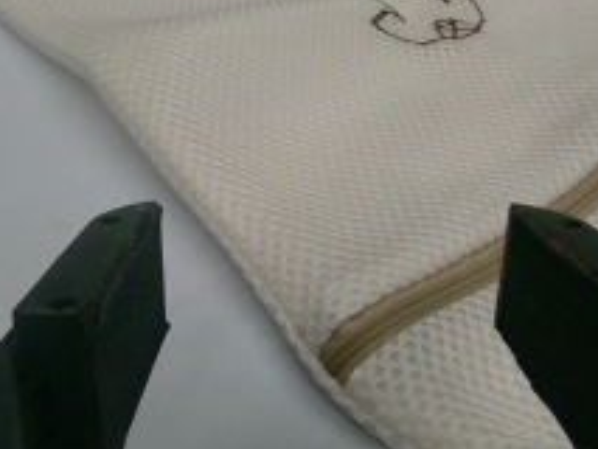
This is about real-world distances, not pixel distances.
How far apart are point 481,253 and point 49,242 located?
0.125 m

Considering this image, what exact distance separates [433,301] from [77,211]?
0.108 metres

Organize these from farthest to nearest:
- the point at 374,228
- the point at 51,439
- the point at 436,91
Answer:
the point at 436,91 > the point at 374,228 > the point at 51,439

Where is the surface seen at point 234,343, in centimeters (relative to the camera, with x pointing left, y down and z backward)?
(1.7, 3.1, -16.1)

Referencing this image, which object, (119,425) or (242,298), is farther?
(242,298)

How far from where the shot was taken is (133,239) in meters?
0.086

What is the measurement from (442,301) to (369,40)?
0.126 m

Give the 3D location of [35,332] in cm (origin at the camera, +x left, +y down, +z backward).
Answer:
(3.0, 1.2, -6.8)

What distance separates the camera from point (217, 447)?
0.143m

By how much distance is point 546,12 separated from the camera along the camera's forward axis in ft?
0.925

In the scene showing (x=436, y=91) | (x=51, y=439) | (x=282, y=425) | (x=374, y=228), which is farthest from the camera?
(x=436, y=91)

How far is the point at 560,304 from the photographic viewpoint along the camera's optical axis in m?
0.086

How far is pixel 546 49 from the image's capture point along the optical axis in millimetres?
263

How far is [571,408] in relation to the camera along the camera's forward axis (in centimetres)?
8.4

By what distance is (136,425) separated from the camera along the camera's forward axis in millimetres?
143

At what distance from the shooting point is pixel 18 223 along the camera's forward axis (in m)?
0.178

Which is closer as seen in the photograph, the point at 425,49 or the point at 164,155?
the point at 164,155

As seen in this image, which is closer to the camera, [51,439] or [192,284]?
[51,439]

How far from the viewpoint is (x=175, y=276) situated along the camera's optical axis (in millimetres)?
173

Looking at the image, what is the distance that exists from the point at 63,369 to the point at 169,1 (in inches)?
8.66

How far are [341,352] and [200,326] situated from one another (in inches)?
1.52

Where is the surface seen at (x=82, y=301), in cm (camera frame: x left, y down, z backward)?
(2.5, 0.9, -6.9)
